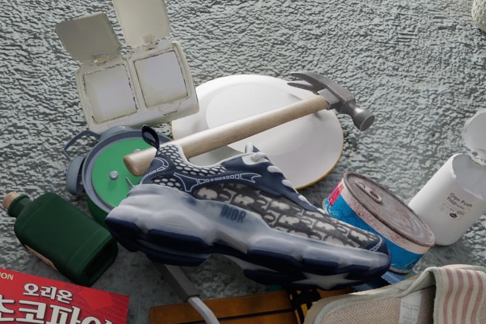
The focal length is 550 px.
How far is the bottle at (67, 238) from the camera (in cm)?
60.5
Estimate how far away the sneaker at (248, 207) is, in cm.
53.7
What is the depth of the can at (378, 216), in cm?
64.4
